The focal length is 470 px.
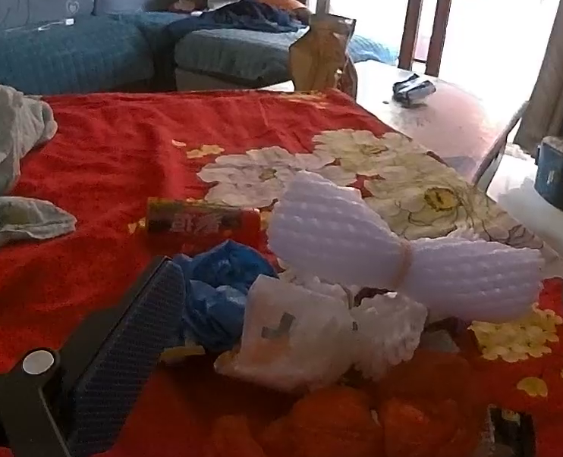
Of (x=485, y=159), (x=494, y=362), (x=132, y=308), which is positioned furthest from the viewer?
(x=485, y=159)

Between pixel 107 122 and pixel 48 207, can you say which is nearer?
pixel 48 207

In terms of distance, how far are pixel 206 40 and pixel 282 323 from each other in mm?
1995

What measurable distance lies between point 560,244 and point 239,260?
1547 millimetres

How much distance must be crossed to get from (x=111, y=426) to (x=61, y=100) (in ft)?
2.369

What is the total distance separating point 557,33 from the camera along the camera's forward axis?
1.678m

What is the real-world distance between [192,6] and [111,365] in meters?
2.912

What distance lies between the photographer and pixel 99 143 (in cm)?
52.8

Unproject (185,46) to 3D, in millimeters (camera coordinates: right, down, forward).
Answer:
(-475, -822, 2036)

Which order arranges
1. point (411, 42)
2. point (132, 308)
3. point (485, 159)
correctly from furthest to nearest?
point (411, 42)
point (485, 159)
point (132, 308)

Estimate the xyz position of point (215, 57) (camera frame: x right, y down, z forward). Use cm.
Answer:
(-31.1, -73.2, 194.5)

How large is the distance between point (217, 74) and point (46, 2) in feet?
3.971

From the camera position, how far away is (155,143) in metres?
0.538

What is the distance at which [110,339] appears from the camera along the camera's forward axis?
8.2 centimetres

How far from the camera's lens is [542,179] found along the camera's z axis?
69.64 inches

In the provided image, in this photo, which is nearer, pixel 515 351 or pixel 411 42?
pixel 515 351

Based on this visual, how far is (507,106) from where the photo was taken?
1.481 meters

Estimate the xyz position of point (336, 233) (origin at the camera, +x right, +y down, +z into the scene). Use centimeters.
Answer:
(2.7, 0.2, 23.4)

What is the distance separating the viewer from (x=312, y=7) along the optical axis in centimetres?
272.3

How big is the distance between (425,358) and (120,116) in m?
0.550

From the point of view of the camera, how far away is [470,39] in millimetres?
2571

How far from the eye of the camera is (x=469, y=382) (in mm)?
207
